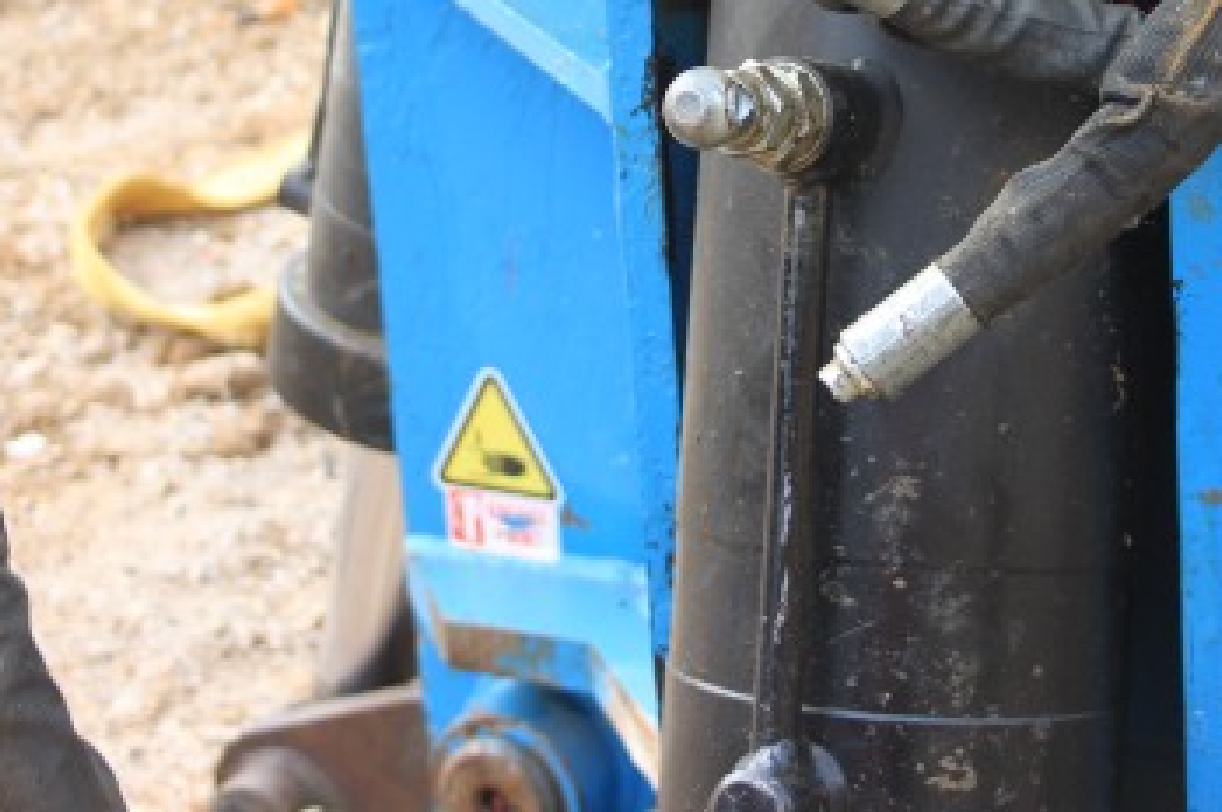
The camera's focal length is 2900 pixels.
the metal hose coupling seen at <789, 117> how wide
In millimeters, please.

About 45 mm

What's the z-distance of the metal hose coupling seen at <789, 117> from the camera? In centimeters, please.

About 111.8 cm

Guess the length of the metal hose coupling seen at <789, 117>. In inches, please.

About 3.7 in

